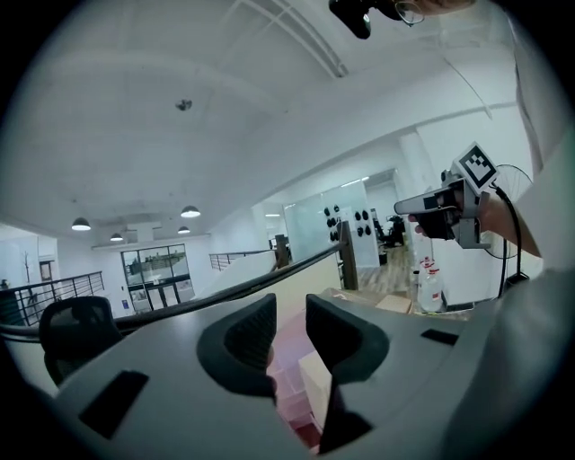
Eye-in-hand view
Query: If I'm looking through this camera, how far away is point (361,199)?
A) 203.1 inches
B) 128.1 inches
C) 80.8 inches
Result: B) 128.1 inches
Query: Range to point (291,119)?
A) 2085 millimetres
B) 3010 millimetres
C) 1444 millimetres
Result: A) 2085 millimetres
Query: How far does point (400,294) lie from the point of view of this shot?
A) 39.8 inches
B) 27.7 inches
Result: B) 27.7 inches
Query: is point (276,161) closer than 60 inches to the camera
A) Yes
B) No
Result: B) No
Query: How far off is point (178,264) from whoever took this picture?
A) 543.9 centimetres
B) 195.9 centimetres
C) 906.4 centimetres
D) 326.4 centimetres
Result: A) 543.9 centimetres
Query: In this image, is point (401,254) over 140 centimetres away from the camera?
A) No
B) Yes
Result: B) Yes
